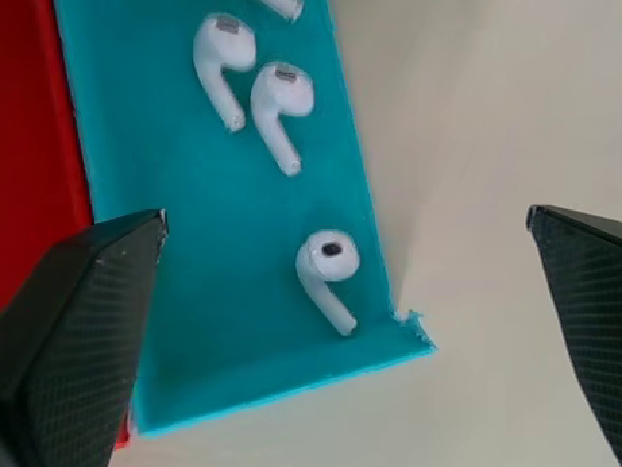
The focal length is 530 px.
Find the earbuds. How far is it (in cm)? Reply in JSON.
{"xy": [328, 271], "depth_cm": 17.1}
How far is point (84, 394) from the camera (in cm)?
6.7
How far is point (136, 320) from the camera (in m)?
0.087
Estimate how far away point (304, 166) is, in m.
0.184
